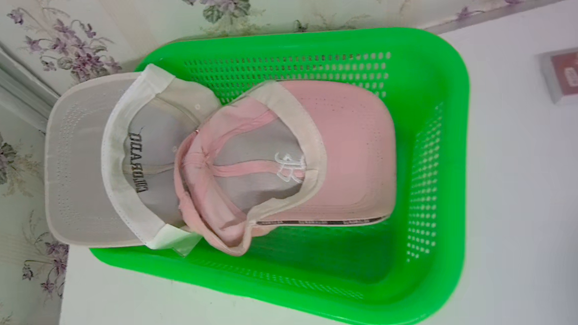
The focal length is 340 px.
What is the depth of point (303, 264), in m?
0.379
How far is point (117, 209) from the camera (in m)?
0.370
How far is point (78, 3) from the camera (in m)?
0.418
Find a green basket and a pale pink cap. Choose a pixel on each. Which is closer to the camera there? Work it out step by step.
Green basket: pixel (371, 276), depth ≈ 35.0 cm
Pale pink cap: pixel (291, 156), depth ≈ 40.8 cm
Comparison: 35.0 < 40.8
Closer: green basket
